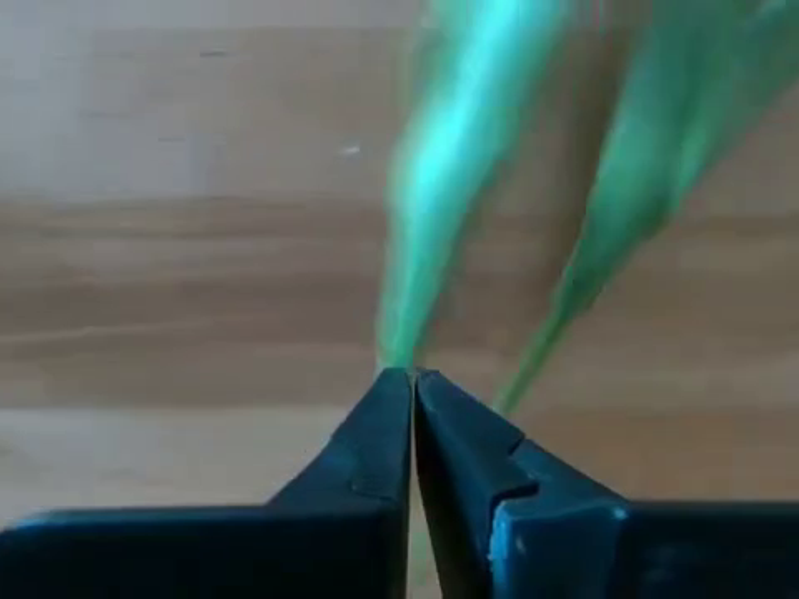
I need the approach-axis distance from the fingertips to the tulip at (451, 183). 0.029 metres.
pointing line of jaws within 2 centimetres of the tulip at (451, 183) Nope.
